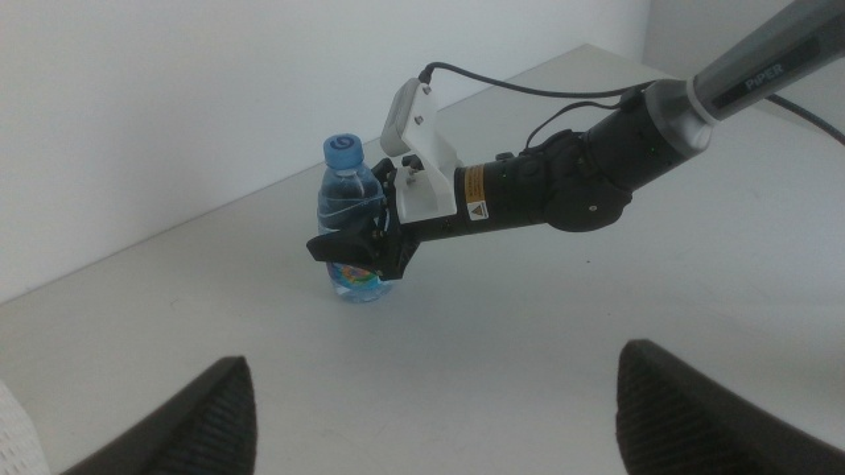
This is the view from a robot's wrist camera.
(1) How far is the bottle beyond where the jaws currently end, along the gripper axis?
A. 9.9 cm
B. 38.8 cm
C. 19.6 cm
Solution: B
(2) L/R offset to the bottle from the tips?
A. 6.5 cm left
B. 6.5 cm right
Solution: A
